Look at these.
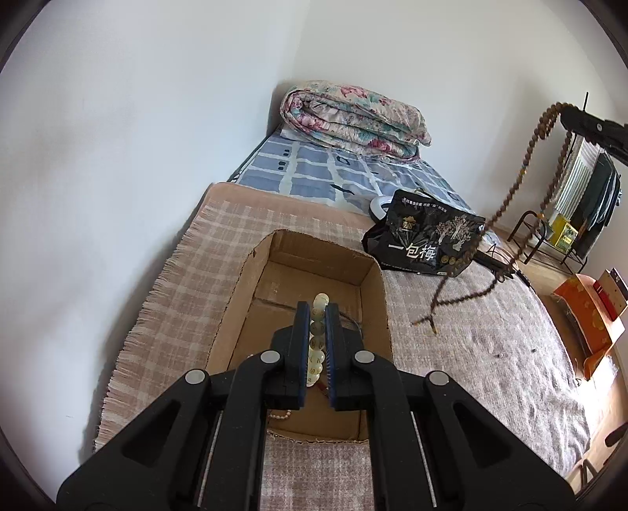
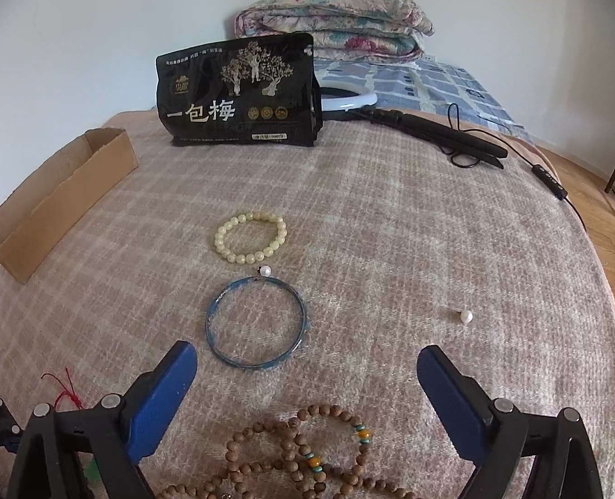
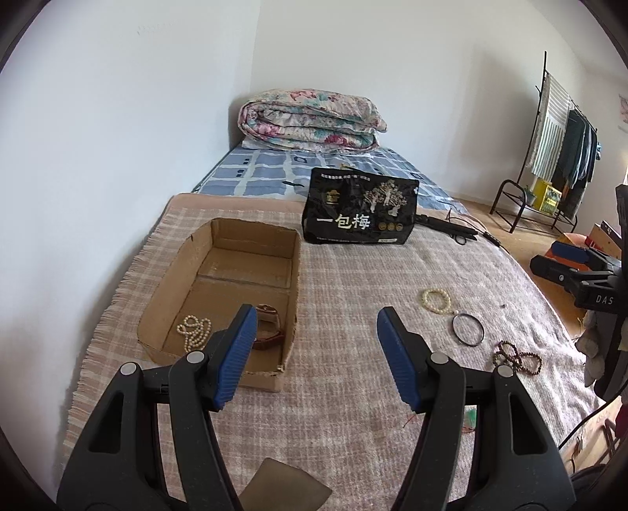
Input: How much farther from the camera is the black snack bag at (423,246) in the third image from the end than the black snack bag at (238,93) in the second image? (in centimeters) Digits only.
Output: 10.0
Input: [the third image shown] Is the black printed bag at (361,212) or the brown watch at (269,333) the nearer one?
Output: brown watch
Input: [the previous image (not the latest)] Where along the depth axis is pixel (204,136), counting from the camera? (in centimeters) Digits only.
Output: 35.8
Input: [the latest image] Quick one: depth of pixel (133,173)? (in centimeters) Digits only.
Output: 35.1
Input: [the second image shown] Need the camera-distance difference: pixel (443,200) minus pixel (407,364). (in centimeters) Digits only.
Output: 10.9
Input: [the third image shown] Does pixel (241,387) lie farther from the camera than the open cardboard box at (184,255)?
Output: No
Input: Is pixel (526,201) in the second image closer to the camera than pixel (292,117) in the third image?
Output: Yes
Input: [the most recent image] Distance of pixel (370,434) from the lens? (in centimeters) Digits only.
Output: 20.4
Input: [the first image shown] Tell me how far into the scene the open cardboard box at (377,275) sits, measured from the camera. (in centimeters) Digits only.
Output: 33.1
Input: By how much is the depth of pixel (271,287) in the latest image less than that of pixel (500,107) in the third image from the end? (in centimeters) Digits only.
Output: 83.1
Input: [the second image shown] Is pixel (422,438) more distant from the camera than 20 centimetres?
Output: No
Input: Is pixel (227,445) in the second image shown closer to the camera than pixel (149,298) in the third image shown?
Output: Yes
